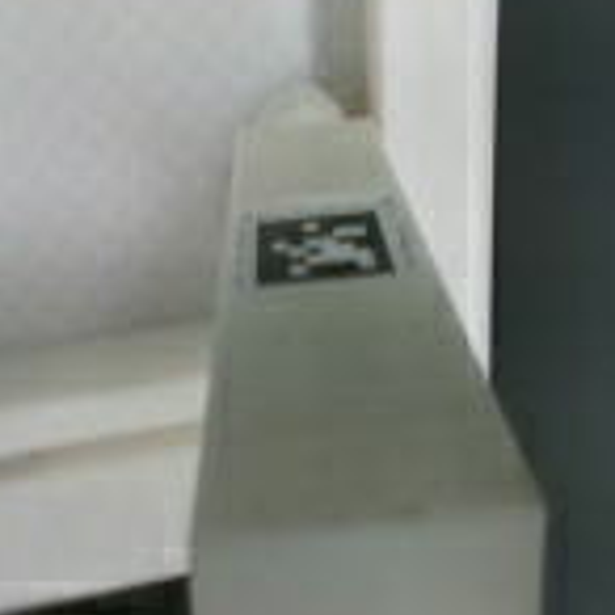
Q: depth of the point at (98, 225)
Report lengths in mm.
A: 182 millimetres
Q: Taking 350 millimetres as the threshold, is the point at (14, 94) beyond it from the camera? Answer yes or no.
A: no
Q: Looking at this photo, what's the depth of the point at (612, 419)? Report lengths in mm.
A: 205 millimetres
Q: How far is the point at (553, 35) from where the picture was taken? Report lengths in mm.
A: 183 millimetres
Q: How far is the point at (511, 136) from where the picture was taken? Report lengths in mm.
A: 187 millimetres
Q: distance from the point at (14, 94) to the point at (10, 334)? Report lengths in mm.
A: 38 millimetres
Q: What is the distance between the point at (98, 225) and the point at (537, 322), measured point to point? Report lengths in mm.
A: 127 millimetres
